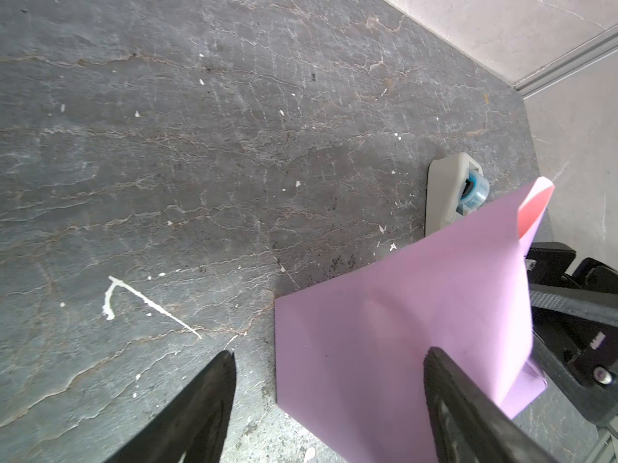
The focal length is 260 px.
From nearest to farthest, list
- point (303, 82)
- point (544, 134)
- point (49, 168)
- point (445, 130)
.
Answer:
point (49, 168) < point (303, 82) < point (445, 130) < point (544, 134)

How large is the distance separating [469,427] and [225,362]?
0.07m

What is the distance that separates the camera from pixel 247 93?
0.24m

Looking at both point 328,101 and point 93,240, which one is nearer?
point 93,240

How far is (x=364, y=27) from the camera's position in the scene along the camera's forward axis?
0.34 meters

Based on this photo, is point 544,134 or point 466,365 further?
point 544,134

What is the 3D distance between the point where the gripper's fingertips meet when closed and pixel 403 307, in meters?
0.04

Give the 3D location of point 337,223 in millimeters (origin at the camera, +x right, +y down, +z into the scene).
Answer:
(31, -8, 268)

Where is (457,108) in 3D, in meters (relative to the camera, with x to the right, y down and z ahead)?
(0.260, -0.201, 0.422)

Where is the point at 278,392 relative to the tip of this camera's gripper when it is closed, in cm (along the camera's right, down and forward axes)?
(-3.0, 6.8, 11.0)

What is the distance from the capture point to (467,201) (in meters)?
0.31

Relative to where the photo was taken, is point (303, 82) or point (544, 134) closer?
point (303, 82)

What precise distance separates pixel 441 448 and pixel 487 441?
0.102 feet

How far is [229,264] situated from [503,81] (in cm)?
68.4

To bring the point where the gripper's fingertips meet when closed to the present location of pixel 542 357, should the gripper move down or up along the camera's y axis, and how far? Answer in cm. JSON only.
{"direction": "down", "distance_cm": 2.1}

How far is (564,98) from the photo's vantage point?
543mm

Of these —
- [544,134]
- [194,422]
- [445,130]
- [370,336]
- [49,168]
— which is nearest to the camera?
[194,422]

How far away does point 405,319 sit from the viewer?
0.11m

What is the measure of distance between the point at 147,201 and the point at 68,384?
0.356 feet

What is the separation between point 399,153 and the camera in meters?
0.33

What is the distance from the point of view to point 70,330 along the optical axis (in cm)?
16.8

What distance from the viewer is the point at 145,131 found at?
0.20 metres

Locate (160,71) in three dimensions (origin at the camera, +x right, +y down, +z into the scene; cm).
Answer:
(-11.7, -11.9, 21.1)

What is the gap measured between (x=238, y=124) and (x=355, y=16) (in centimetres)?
24.2

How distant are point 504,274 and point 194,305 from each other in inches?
7.55

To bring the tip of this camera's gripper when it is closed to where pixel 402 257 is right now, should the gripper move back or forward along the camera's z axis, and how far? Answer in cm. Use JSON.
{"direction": "forward", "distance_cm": 2.8}

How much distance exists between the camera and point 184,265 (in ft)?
0.66
